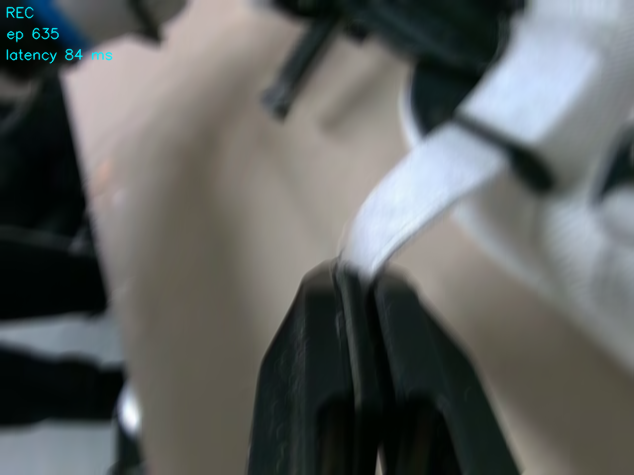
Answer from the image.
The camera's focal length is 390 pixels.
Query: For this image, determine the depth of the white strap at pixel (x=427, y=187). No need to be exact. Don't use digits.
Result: three inches
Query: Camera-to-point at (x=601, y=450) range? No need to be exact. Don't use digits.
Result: four inches
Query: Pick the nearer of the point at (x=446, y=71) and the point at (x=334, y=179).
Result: the point at (x=446, y=71)
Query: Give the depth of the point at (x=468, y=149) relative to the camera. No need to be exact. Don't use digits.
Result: three inches
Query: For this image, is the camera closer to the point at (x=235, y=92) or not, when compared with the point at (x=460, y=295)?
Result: no
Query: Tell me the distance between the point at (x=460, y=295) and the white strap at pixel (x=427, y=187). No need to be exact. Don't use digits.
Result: two inches
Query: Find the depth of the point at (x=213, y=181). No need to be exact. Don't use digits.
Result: eight inches
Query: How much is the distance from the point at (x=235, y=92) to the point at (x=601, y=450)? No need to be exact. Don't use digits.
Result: eight inches
